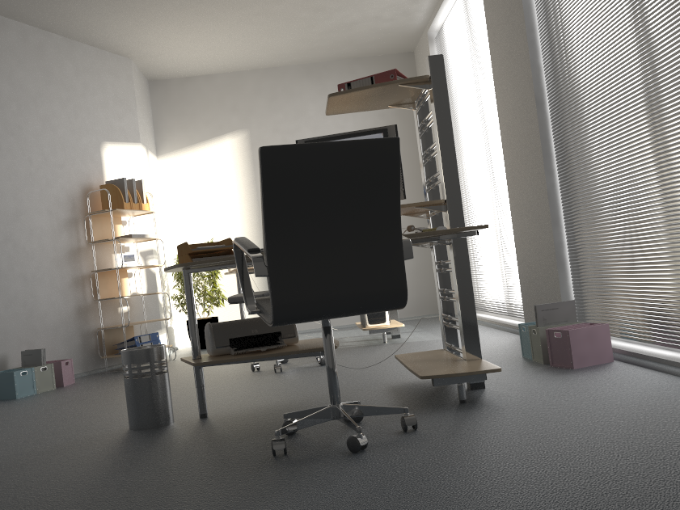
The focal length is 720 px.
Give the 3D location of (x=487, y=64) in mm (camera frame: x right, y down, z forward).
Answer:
(1152, -1488, 5628)

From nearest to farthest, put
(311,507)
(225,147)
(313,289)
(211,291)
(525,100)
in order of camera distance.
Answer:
(311,507) → (313,289) → (525,100) → (211,291) → (225,147)

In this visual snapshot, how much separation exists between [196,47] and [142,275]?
2303 mm

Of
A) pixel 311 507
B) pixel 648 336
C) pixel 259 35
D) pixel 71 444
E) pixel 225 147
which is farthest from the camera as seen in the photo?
pixel 225 147

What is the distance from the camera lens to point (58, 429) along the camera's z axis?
3.53 metres

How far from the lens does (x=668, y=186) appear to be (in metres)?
3.17

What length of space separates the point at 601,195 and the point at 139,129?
4813 mm

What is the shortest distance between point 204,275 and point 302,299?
525cm

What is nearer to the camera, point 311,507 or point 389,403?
point 311,507

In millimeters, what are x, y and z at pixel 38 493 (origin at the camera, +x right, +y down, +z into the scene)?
(-1000, 791, 2348)

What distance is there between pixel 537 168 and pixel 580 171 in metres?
0.51

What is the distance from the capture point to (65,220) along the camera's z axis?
6059mm

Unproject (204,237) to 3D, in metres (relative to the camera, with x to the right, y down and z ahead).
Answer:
(-1.51, -0.20, 7.91)

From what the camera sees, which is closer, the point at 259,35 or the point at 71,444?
the point at 71,444

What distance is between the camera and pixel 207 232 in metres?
7.91

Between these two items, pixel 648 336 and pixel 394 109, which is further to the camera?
pixel 394 109

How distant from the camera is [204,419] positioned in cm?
334

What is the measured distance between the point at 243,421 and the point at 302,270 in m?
1.08

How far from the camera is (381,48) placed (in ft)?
25.7

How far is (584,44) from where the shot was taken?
3840 mm

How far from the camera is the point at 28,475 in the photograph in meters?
2.62

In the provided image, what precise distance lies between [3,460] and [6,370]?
2.47 meters

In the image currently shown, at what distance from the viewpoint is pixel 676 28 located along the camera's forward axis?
2961 mm
